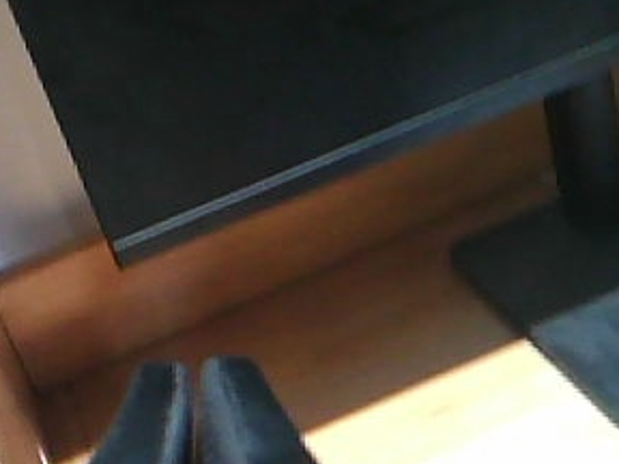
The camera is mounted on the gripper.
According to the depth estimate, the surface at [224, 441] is 98 mm from the camera.
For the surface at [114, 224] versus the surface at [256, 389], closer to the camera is the surface at [256, 389].
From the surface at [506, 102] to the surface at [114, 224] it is 171 mm.
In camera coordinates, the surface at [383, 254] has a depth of 663 mm.
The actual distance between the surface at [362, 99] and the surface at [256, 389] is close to 333 mm.
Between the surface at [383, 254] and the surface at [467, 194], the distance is 68 mm.
